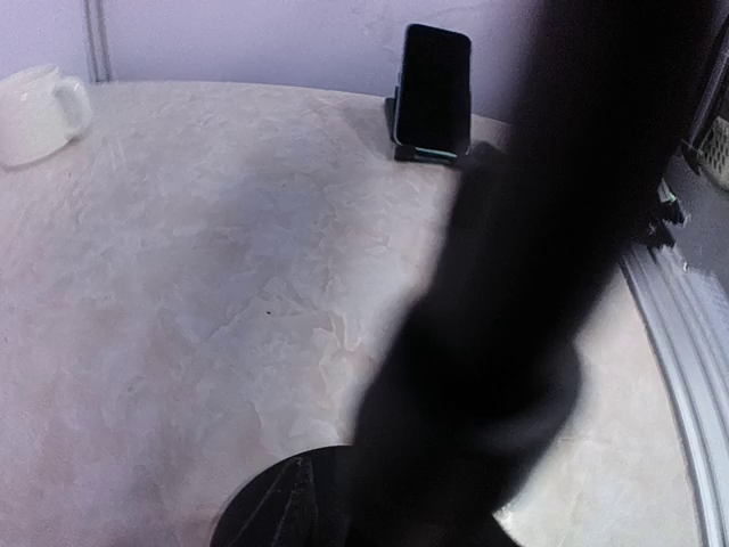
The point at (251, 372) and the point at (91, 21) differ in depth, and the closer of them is the point at (251, 372).
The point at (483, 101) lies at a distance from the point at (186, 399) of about 21.2 inches.
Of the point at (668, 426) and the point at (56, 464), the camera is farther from the point at (668, 426).
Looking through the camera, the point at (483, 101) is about 20.9 inches away.
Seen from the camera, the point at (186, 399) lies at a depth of 6.9 inches.
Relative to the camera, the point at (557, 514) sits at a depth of 5.9 inches.
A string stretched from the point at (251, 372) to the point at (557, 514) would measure 6.5 inches.
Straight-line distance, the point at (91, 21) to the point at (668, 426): 34.2 inches.
